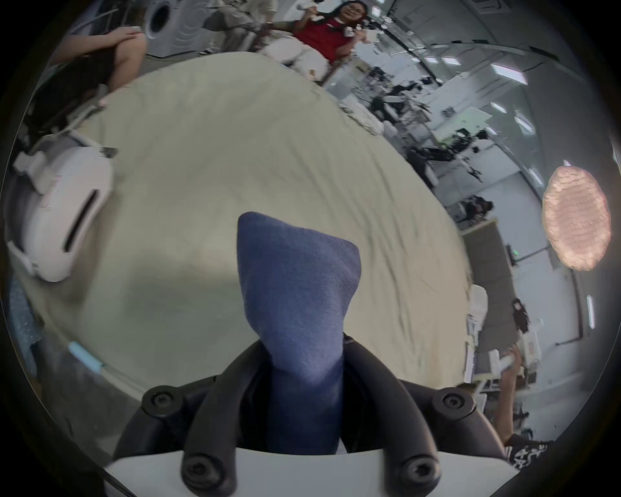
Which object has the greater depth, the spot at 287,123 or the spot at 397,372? the spot at 287,123
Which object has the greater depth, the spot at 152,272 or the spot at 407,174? the spot at 407,174
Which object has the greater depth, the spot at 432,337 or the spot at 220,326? the spot at 432,337
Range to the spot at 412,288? 46 centimetres
